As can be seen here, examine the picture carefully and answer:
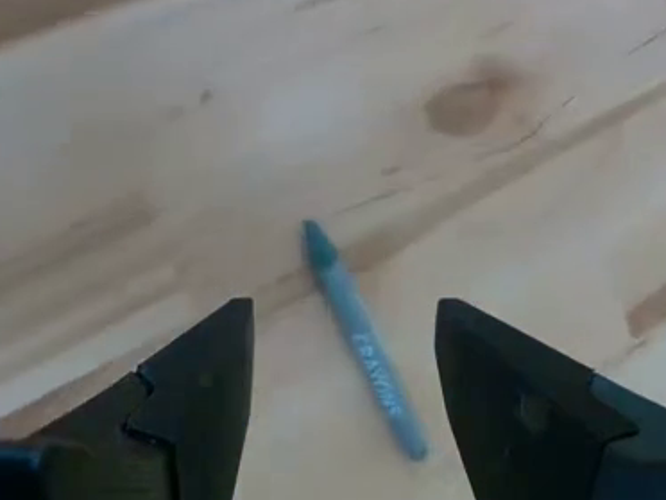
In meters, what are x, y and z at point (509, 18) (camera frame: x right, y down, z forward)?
(0.059, -0.077, 0.193)

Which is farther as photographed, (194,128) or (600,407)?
(194,128)

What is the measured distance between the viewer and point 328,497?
19.1 centimetres

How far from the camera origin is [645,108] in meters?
0.22

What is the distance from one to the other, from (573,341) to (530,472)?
157 millimetres

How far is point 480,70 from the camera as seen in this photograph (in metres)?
0.19

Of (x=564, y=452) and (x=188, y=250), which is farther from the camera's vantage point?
(x=188, y=250)

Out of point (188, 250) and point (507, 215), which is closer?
point (188, 250)

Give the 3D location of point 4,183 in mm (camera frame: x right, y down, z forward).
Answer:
(-85, -17, 145)

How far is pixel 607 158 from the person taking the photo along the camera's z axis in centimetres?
21.5

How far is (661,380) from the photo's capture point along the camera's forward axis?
23.8 cm

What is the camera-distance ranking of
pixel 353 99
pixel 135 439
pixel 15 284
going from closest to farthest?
1. pixel 135 439
2. pixel 15 284
3. pixel 353 99

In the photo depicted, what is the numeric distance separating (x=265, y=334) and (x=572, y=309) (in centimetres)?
11.5

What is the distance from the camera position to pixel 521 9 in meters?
0.19

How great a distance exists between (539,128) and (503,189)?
2.5 cm

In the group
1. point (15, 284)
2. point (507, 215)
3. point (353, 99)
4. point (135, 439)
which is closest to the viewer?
point (135, 439)

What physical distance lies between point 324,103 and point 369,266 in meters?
0.05

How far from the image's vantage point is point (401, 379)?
195mm

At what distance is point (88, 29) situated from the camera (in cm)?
14.7

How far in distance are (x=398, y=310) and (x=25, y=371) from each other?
11.1 cm

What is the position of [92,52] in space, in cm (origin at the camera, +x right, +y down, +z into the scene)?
(-6.4, -5.2, 14.8)

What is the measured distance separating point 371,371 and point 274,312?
0.04 m

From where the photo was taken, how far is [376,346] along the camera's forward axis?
186mm
